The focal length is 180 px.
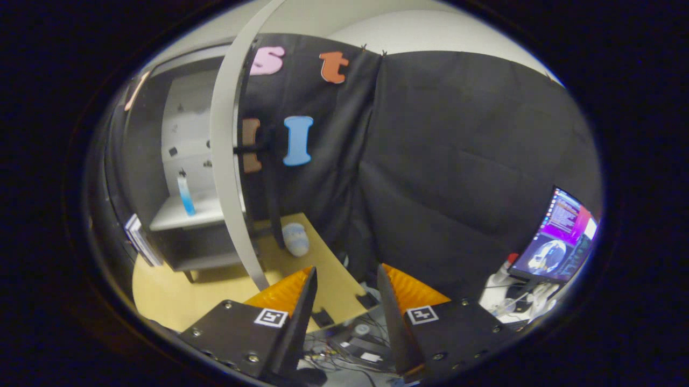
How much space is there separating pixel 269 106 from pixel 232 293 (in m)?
0.98

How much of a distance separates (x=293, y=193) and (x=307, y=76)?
790 mm

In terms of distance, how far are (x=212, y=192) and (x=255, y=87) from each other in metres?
0.61

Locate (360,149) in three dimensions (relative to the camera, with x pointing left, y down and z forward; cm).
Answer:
(-7.4, -37.4, 107.4)

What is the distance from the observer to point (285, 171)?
947 millimetres

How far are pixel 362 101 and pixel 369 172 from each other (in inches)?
19.64

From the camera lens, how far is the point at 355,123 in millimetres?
971

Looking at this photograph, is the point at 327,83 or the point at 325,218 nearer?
the point at 327,83

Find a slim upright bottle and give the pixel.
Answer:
[185, 196]

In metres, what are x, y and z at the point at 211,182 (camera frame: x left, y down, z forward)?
(0.569, -0.086, 0.566)

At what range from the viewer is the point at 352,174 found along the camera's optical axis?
3.773ft

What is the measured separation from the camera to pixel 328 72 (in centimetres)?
71.2

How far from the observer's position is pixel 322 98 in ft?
2.65

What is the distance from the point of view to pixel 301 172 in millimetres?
1001

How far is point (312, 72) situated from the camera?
0.68 m

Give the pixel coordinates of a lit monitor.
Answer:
(557, 236)

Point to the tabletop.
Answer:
(167,295)

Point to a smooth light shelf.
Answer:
[177,217]

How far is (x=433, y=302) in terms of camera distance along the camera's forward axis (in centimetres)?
8.1

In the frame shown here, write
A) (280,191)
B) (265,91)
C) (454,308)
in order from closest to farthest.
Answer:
1. (454,308)
2. (265,91)
3. (280,191)

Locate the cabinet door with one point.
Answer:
(226, 161)

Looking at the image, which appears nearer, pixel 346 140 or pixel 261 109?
pixel 261 109
